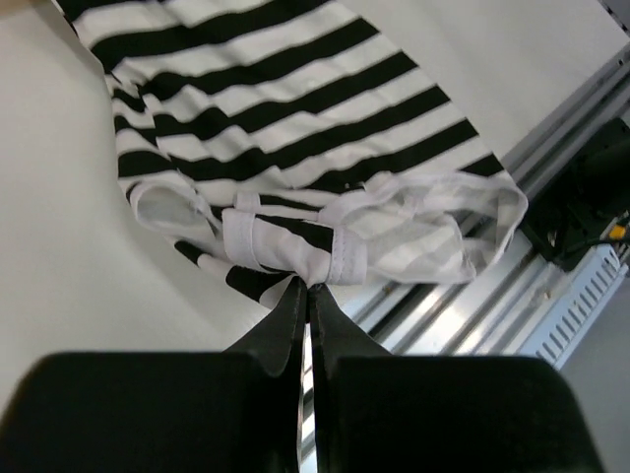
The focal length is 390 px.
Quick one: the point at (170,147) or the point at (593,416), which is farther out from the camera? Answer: point at (593,416)
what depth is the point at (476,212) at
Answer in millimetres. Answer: 338
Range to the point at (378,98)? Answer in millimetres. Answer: 332
